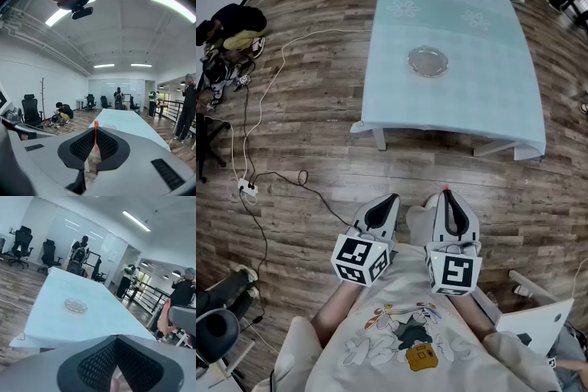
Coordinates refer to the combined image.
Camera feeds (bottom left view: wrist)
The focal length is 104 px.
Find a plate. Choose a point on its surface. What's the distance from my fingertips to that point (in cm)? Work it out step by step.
Where the fingertips would meet: pixel (120, 333), depth ≈ 11.0 cm
Plate: pixel (74, 306), depth ≈ 62.3 cm
Forward = object depth - fingertip depth = 62.3 - 11.0 = 51.3 cm
Right of the fingertips ≈ -25.2 cm
Down from the fingertips ≈ 7.2 cm
Total distance = sqrt(forward^2 + right^2 + down^2) = sqrt(51.3^2 + (-25.2)^2 + 7.2^2) = 57.6 cm
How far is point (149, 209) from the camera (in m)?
3.249
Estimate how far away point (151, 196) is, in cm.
262.4
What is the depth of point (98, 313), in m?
0.711
